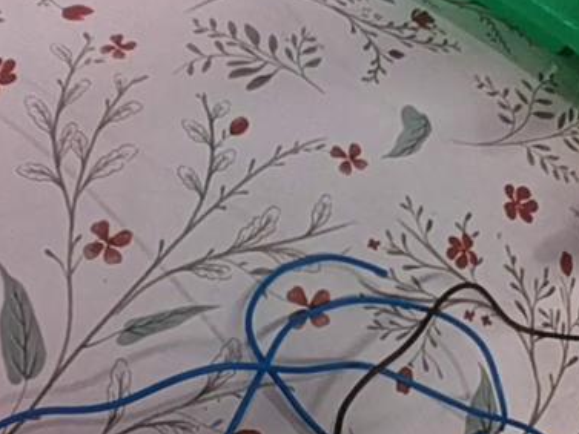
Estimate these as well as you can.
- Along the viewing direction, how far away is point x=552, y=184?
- 19.2 centimetres
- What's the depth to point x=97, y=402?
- 12.9 centimetres
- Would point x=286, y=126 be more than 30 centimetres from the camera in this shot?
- No
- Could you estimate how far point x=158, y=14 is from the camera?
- 18.8 centimetres
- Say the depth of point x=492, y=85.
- 20.8 centimetres
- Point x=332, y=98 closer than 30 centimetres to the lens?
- Yes
